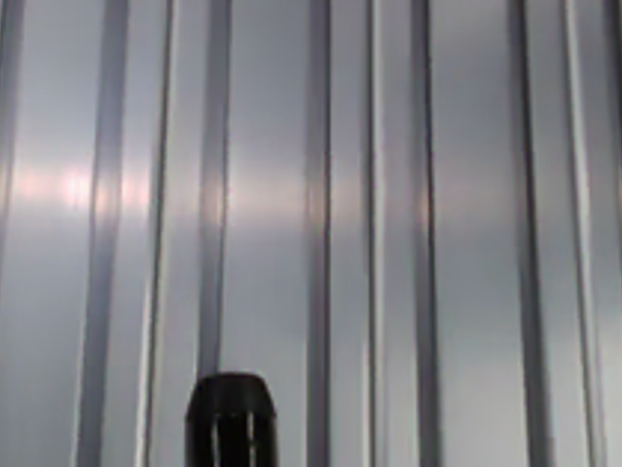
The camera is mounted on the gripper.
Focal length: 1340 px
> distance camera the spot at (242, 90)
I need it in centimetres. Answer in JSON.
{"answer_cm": 53.1}
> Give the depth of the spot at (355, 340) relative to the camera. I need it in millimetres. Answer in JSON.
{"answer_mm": 487}
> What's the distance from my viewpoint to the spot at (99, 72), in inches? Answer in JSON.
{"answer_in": 20.8}
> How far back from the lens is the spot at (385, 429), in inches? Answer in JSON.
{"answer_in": 18.6}
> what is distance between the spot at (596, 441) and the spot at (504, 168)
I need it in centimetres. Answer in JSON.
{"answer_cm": 11.3}
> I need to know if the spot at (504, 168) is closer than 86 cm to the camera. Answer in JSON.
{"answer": true}
